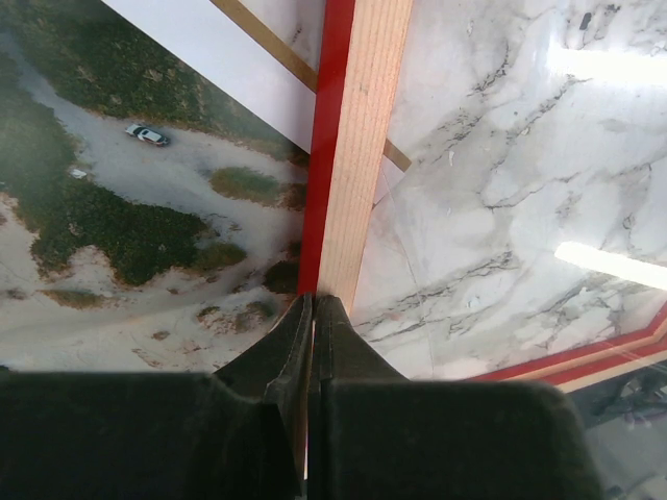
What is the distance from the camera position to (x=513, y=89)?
155 mm

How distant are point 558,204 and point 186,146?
0.585ft

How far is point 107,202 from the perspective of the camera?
118mm

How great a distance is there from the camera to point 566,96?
0.167 meters

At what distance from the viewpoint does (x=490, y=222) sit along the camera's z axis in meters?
0.193

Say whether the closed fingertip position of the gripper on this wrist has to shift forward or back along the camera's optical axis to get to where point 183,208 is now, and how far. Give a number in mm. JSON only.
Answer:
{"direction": "back", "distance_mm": 21}

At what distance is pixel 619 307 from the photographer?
0.299 meters

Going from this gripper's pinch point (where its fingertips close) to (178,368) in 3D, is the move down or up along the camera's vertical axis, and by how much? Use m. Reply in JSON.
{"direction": "down", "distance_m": 0.027}

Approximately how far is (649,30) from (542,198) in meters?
0.076

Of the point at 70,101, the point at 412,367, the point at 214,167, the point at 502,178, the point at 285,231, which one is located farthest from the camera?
the point at 412,367

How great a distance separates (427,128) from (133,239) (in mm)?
109

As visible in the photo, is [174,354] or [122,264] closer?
[122,264]

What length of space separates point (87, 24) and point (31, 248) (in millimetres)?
65

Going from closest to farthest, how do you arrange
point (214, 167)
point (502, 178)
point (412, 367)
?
point (214, 167) < point (502, 178) < point (412, 367)

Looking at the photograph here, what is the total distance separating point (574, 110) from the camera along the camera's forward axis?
0.567 ft

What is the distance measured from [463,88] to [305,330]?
10.5 cm

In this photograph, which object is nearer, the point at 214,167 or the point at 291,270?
the point at 214,167

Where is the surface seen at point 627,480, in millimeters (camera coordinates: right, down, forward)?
(397, 307, 550)

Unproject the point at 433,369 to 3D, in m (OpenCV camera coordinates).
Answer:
(0.059, 0.070, 0.249)

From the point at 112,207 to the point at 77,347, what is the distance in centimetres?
5.7

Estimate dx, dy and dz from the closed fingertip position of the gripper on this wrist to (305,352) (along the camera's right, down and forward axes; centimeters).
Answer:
(-0.1, 0.4, -5.5)

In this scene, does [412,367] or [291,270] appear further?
[412,367]

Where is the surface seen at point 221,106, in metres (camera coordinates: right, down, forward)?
(-0.033, -0.042, 0.115)

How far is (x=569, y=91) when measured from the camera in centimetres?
16.6

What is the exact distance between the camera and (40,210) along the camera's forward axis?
113mm

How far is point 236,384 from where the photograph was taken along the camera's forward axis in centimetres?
7.1

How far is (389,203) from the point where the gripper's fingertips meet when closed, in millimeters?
50
